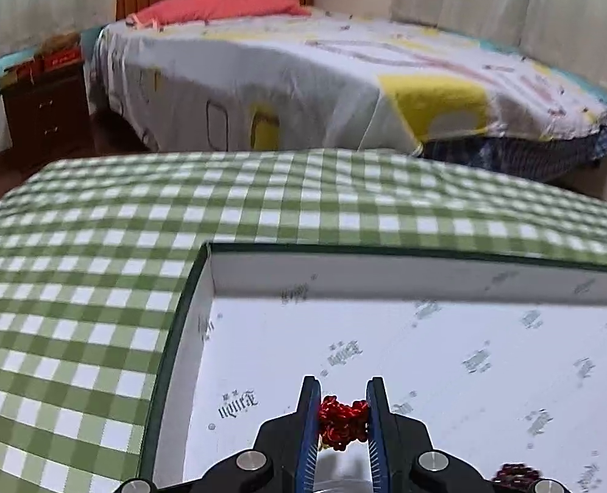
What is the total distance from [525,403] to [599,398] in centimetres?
5.7

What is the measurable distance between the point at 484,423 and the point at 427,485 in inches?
4.52

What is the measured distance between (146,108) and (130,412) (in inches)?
47.14

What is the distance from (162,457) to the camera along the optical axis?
0.116 meters

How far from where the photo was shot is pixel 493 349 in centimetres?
18.6

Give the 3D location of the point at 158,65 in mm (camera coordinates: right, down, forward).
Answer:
(-426, -530, 940)

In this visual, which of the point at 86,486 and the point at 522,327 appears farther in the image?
the point at 522,327

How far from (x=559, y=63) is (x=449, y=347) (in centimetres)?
168.7

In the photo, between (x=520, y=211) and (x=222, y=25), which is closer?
(x=520, y=211)

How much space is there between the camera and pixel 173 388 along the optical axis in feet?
0.457

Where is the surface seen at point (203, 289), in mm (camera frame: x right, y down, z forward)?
(-53, 21, 191)

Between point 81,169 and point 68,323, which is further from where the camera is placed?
point 81,169

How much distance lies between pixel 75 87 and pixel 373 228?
6.335ft

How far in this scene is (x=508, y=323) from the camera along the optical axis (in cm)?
20.1

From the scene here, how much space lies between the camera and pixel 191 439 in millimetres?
143

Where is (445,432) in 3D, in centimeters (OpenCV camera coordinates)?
(6.4, 8.4, 14.8)

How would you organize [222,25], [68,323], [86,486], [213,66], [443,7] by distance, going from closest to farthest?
[86,486], [68,323], [213,66], [222,25], [443,7]

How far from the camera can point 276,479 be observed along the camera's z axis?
0.064 m

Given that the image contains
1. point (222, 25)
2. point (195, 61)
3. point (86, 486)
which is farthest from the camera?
point (222, 25)

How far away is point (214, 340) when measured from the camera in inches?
7.37

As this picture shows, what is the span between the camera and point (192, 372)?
0.163m

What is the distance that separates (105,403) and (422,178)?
0.337m

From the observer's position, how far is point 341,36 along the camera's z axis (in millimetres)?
782
